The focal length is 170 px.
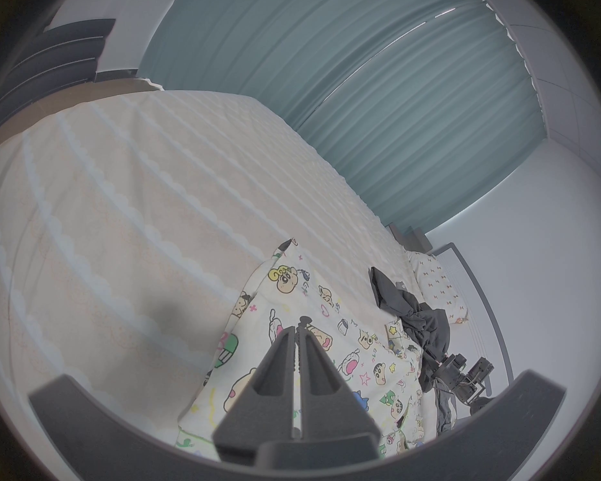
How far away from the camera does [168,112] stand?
0.815 ft

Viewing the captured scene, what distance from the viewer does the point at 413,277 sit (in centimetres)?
104.4

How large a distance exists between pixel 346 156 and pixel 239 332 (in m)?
1.39

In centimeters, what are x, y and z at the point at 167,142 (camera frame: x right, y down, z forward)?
(-22.7, -16.9, 21.3)

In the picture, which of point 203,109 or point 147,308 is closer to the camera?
point 147,308

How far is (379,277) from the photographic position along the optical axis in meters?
0.47

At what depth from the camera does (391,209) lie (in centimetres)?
151.9

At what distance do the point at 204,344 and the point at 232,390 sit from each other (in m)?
0.05

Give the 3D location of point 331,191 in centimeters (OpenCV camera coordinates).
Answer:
(13.2, -20.5, 68.9)

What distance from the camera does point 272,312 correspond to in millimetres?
183

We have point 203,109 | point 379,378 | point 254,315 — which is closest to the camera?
point 254,315

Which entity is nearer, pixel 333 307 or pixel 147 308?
pixel 147 308

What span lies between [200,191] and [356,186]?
4.584 feet

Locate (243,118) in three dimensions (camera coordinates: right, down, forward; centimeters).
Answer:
(-20.0, -43.4, 49.7)

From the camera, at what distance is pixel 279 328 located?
0.18 metres

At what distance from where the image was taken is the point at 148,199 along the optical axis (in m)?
0.15

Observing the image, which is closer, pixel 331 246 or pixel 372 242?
pixel 331 246

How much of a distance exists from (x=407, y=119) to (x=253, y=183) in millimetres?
1364

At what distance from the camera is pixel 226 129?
1.228 ft

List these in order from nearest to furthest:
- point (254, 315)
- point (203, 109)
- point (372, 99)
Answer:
point (254, 315)
point (203, 109)
point (372, 99)

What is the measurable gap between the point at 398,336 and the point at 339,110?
134.9 cm

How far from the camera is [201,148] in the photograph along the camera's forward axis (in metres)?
0.27

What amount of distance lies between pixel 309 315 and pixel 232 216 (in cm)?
18.3
